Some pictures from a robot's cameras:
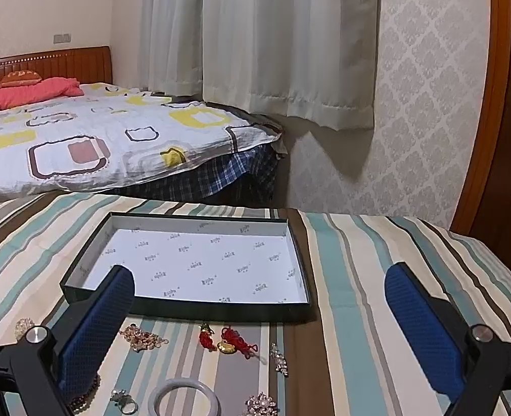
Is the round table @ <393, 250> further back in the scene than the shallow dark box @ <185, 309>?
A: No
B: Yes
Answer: B: Yes
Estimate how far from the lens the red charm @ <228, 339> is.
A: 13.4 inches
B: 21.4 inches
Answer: A: 13.4 inches
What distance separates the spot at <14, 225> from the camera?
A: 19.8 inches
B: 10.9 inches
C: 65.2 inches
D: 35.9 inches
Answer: A: 19.8 inches
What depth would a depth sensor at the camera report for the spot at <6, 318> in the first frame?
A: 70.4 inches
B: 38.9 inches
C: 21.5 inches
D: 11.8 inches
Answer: D: 11.8 inches
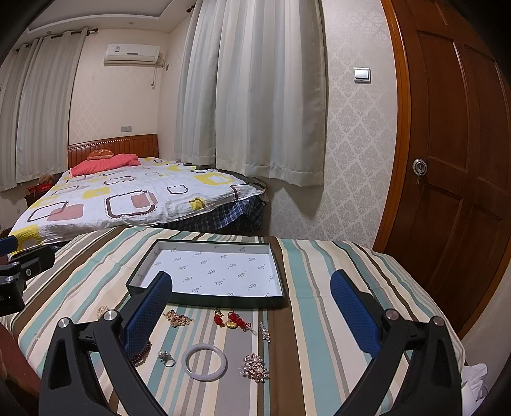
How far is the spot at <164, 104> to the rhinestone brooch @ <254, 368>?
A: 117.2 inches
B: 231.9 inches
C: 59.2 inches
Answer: A: 117.2 inches
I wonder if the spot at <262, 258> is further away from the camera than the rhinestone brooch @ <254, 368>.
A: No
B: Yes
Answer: B: Yes
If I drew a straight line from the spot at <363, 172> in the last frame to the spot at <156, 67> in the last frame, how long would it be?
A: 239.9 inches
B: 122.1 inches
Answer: B: 122.1 inches
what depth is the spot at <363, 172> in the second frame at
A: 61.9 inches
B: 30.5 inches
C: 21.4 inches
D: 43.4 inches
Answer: B: 30.5 inches
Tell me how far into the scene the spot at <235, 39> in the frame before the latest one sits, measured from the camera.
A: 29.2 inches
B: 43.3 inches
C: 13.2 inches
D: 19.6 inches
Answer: B: 43.3 inches
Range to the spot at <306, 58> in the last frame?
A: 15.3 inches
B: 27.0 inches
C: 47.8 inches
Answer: B: 27.0 inches
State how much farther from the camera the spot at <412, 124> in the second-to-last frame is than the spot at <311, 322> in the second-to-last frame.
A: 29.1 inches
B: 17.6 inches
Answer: B: 17.6 inches
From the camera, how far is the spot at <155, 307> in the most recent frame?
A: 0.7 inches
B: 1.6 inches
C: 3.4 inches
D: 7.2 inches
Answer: C: 3.4 inches
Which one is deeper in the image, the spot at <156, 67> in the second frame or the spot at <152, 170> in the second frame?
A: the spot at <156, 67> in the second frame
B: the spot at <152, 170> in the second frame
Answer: A: the spot at <156, 67> in the second frame
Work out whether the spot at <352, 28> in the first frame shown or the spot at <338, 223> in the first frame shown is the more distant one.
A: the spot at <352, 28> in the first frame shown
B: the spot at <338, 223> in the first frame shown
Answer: A: the spot at <352, 28> in the first frame shown
